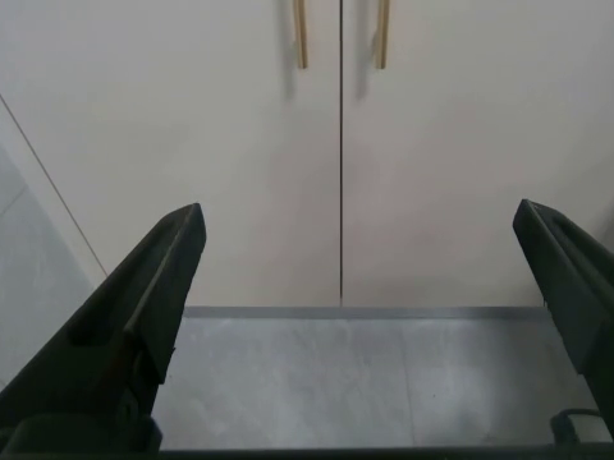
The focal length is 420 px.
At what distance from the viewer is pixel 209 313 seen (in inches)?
33.20

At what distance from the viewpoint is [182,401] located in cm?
73.6

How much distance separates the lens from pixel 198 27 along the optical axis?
41.9cm

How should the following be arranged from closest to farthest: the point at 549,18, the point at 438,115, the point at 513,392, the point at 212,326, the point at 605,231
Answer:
the point at 549,18 < the point at 438,115 < the point at 605,231 < the point at 513,392 < the point at 212,326

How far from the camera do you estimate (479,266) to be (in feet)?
2.135

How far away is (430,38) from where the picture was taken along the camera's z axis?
416 millimetres

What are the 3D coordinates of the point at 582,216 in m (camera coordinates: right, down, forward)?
(0.393, -0.019, 0.570)

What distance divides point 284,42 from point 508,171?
319 millimetres

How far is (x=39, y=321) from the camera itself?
594 millimetres

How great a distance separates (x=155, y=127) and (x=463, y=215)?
1.363 ft

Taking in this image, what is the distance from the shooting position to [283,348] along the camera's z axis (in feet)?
2.605

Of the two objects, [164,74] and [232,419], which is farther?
[232,419]

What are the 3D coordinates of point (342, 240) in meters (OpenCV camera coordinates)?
(0.053, 0.016, 0.618)

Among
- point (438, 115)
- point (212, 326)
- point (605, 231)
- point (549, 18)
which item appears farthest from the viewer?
point (212, 326)

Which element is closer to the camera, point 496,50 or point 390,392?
point 496,50

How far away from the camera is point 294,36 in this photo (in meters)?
0.421

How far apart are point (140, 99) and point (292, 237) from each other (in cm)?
26.6

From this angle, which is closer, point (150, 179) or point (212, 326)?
point (150, 179)

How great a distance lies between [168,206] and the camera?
57.8cm

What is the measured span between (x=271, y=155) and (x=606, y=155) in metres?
0.419

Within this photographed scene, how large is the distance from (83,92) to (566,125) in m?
0.549

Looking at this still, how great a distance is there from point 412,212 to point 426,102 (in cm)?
16.4

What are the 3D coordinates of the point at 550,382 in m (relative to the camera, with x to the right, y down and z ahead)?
(0.430, 0.270, 0.707)
